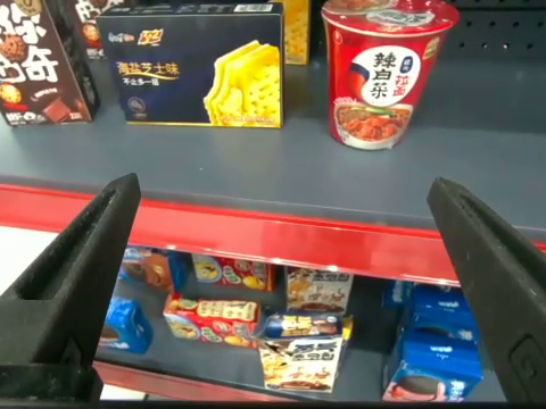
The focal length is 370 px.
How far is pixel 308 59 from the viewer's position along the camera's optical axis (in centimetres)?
42.5

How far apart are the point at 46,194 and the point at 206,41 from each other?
18.5cm

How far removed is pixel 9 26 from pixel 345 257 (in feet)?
1.076

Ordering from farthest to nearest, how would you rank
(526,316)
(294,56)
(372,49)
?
(294,56), (372,49), (526,316)

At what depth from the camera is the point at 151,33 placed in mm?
293

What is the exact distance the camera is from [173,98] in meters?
0.327

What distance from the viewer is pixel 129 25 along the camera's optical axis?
0.952ft

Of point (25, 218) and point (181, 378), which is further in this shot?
point (181, 378)

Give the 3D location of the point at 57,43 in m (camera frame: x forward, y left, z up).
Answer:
(0.304, 0.183, 0.136)

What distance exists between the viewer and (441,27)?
0.819ft

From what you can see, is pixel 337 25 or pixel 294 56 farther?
pixel 294 56

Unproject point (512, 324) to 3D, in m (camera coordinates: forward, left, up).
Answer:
(0.087, -0.054, -0.027)

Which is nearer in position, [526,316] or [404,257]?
[526,316]

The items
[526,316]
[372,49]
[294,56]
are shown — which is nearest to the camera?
[526,316]

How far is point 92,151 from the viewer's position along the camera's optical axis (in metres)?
0.324

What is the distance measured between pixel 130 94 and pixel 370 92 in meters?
0.209

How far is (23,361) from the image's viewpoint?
0.203 feet

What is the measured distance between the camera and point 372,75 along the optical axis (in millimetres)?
269

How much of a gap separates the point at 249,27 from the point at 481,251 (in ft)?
0.804

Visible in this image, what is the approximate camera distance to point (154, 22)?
0.287m

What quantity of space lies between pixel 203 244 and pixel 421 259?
0.159 m

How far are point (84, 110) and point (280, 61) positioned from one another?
194 millimetres

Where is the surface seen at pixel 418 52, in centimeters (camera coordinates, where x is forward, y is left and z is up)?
(25.7, -9.8, 10.3)
